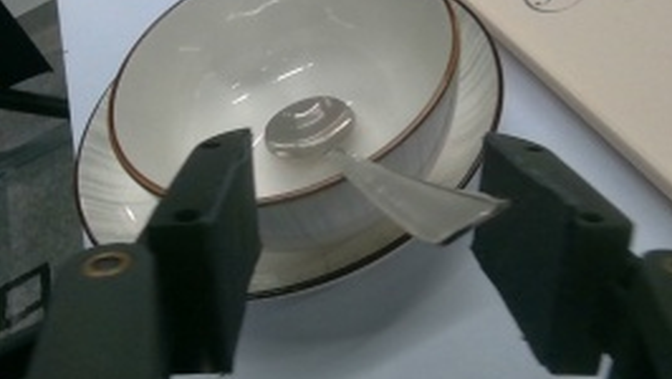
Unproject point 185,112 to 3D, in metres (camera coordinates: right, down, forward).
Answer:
(-0.058, -0.030, 0.210)

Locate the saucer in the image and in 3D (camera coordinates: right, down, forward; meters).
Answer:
(301, 266), at (-0.011, 0.025, 0.175)

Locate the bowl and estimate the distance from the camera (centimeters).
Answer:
(213, 49), 21.6 centimeters

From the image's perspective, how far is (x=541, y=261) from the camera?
88mm

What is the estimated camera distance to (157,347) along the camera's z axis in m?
0.062

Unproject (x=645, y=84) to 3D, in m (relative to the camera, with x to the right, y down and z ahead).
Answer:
(0.127, -0.043, 0.225)

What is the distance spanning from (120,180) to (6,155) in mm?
1437

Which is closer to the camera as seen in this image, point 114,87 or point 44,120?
point 114,87

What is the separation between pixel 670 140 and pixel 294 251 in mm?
149

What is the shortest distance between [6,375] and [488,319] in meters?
0.151

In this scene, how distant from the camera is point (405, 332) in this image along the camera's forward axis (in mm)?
189

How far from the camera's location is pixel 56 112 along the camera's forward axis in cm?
135.3

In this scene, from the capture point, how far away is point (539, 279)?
89 millimetres

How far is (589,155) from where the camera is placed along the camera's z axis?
8.42 inches

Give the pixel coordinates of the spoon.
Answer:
(377, 183)

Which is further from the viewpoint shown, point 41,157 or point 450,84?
point 41,157

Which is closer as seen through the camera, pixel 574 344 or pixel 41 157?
pixel 574 344

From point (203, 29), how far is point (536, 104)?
0.142 meters

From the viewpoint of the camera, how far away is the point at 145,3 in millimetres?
367

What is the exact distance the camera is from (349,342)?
0.192 m
